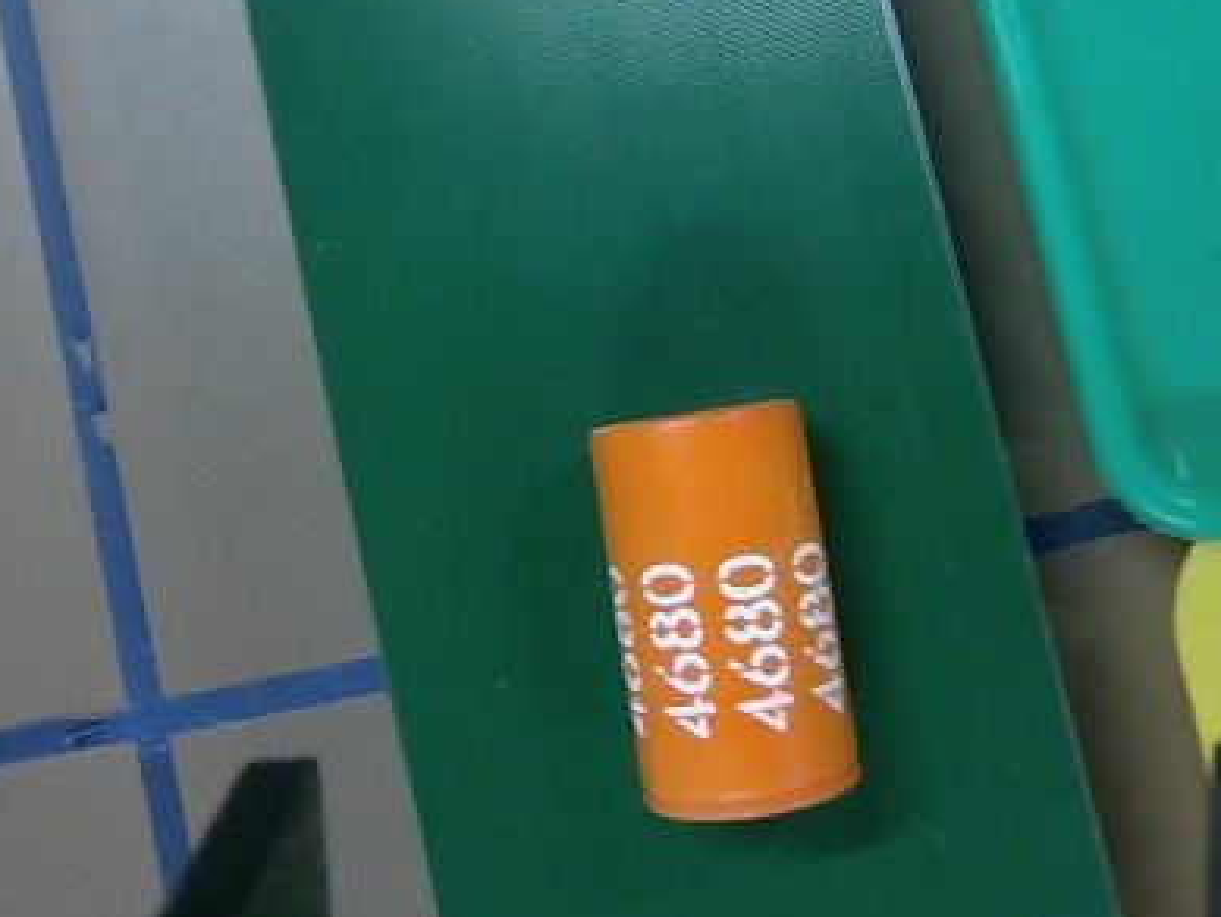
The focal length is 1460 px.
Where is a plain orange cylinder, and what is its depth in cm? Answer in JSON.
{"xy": [710, 504], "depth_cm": 30.2}
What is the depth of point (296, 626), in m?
0.407
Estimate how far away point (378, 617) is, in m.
0.340
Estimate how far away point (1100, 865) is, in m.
0.323
